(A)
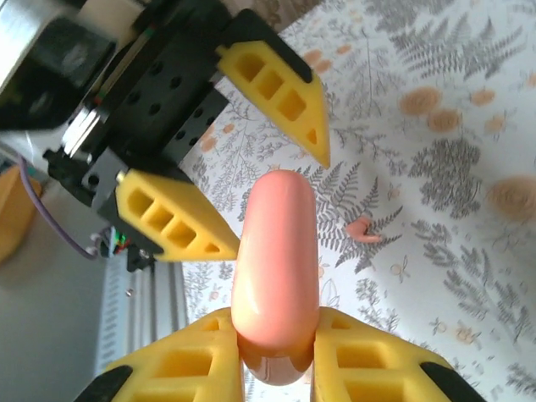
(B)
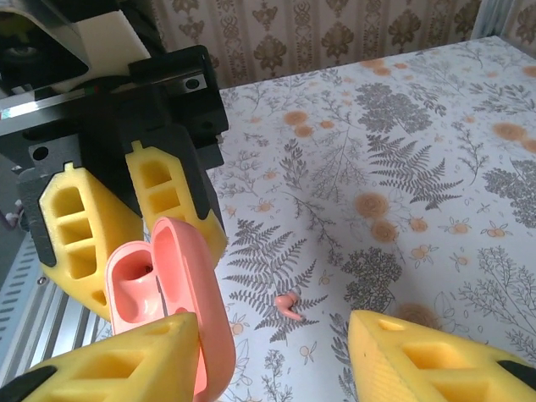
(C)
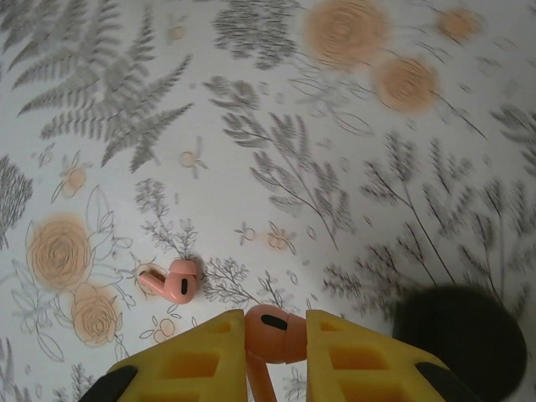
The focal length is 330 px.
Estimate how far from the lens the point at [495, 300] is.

14.3 centimetres

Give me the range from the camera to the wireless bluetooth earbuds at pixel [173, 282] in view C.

15.7 centimetres

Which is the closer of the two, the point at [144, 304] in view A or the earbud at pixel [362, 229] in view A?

the earbud at pixel [362, 229] in view A

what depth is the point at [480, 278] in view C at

14.5 centimetres

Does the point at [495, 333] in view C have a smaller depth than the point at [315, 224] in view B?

yes

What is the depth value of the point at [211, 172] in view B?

47.9 centimetres

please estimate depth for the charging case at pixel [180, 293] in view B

10.4 centimetres

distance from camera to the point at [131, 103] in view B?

13.3 centimetres

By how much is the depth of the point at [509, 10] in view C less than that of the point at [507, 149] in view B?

27.5 centimetres

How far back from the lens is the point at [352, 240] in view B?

36.9 centimetres

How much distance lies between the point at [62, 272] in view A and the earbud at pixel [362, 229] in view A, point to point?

48.4 centimetres

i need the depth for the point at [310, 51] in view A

51.5 centimetres

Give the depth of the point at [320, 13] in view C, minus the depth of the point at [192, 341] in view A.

9.8 centimetres

